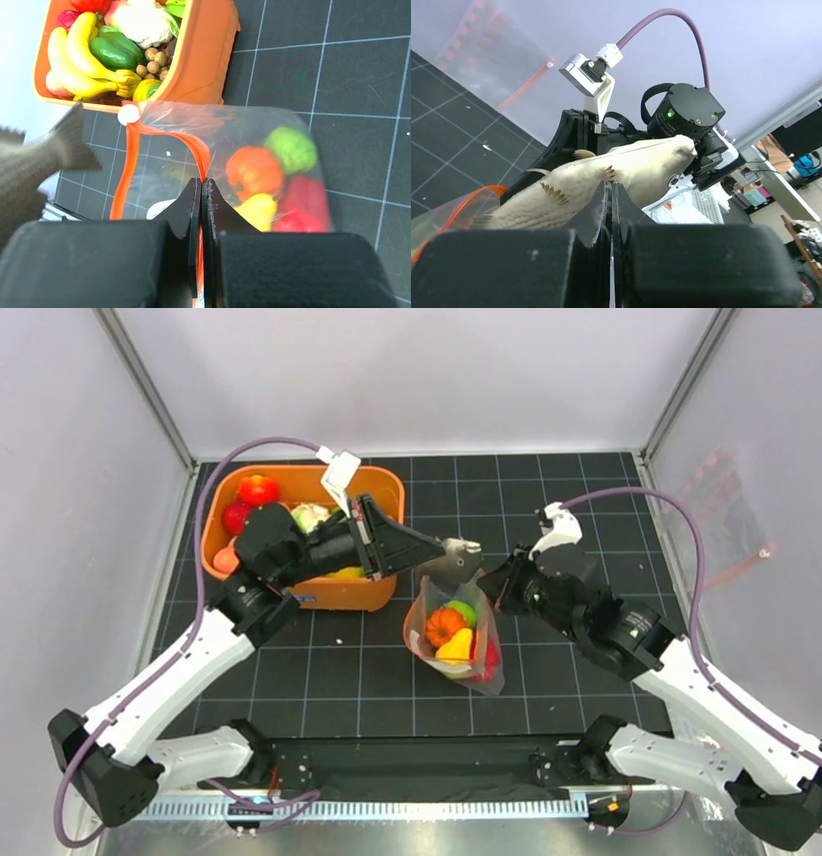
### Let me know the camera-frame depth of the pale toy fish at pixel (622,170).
15.9 centimeters

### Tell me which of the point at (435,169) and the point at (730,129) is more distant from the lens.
The point at (730,129)

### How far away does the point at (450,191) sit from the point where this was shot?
49.8 centimeters

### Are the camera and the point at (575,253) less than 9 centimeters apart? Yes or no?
Yes

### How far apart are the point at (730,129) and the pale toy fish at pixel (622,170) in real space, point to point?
69.2 centimeters

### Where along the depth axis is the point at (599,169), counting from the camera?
15.8 centimeters

